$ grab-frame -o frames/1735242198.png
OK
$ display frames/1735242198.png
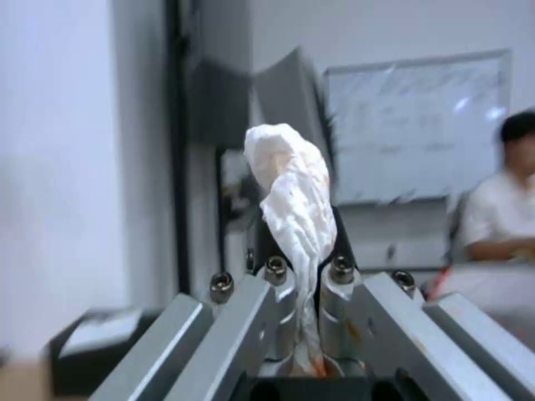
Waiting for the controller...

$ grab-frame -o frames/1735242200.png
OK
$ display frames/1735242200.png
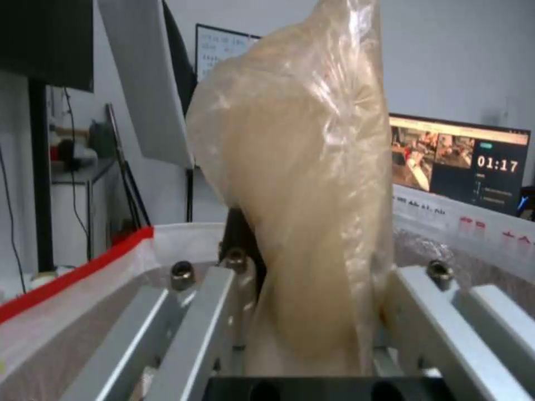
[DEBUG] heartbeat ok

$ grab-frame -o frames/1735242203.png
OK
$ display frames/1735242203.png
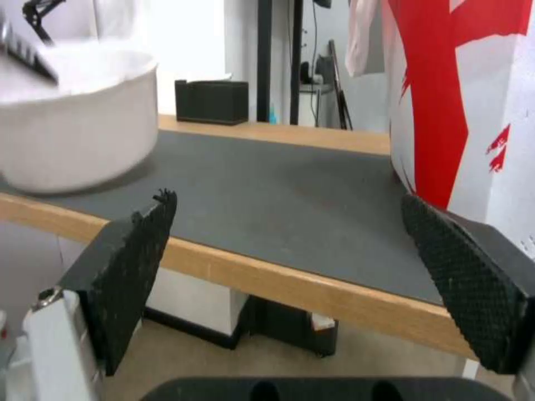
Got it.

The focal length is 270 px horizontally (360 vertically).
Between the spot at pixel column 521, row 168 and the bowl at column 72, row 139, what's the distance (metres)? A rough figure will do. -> 0.4 m
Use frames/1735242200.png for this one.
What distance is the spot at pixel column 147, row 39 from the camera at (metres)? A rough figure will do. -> 1.2 m
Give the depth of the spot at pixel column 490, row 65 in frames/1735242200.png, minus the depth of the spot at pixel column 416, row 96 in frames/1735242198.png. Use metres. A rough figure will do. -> 0.4 m
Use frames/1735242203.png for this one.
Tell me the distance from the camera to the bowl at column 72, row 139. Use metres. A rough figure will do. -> 0.3 m
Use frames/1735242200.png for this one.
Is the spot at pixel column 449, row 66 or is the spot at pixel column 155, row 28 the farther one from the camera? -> The spot at pixel column 449, row 66
